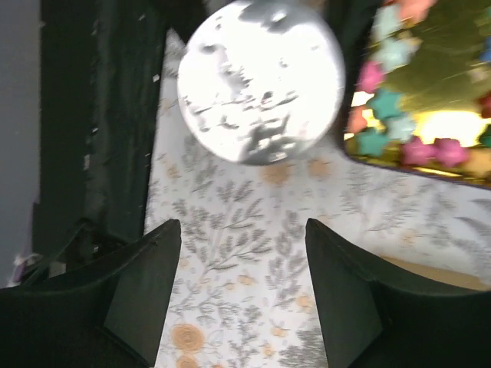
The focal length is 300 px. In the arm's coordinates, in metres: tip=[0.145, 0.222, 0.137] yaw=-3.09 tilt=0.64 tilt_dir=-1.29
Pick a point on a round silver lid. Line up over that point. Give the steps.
Round silver lid: at (261, 76)
Going straight down, the gripper lands at: (269, 173)
Gap right in the picture ≈ 0.006 m (measured in the arm's xy plane; from this camera angle, the point appears left of the landing spot)
Gap up in the picture ≈ 0.073 m
Picture right, in the arm's axes = (cos(yaw), sin(yaw)) = (cos(-3.09), sin(-3.09)) = (-0.999, -0.052)
Picture up, in the arm's axes = (-sin(yaw), cos(yaw)) = (0.052, -0.999)
Move = gap right · picture right + gap up · picture up = 0.006 · (-0.999, -0.052) + 0.073 · (0.052, -0.999) = (-0.002, -0.073) m
Target = tip + move = (0.145, 0.222) + (-0.002, -0.073) = (0.143, 0.149) m
Length of the move = √((-0.002)² + (-0.073)²) = 0.073 m
Lined up to begin with (within 0.02 m)? 0.073 ≥ 0.02, so no
